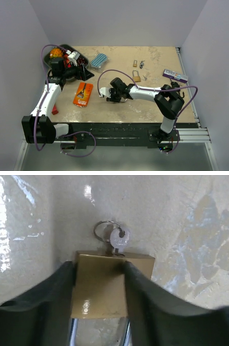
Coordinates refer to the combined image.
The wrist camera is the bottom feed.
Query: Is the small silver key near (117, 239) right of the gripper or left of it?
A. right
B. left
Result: A.
